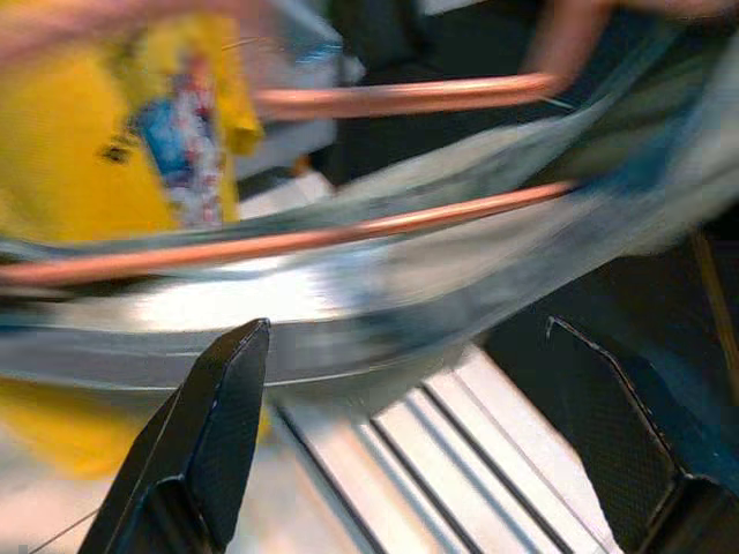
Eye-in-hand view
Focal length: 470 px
Between the spot at pixel (467,463) and the spot at pixel (150,109), the more distant from the lens is the spot at pixel (467,463).
The estimated distance from the spot at pixel (150,109) to the spot at pixel (216,426) is 320 millimeters.
The distance from the camera to the spot at pixel (480,412) comes out to 875 millimeters.
The spot at pixel (612,368) is at a depth of 85 millimeters.
